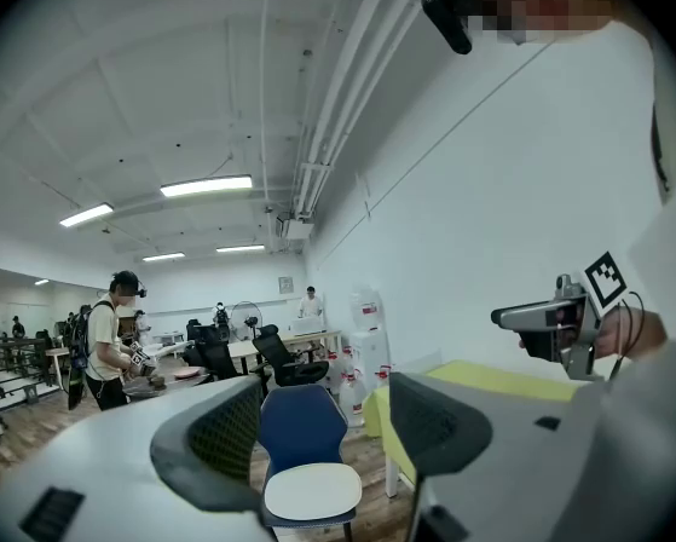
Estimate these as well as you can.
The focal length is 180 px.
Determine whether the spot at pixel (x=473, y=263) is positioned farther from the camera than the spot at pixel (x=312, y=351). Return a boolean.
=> False
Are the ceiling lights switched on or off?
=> The ceiling lights are switched on.
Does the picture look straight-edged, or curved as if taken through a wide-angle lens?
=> It looks curved, as if taken through a very wide-angle lens, with dark corners.
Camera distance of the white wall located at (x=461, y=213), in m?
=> 1.01 meters
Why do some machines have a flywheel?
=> A flywheel stores rotational energy, which helps keep the machine's speed steady.
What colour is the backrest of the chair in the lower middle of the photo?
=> The chair's backrest is dark blue.
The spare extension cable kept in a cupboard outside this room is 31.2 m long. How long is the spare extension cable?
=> The spare extension cable is 31.2 m long.
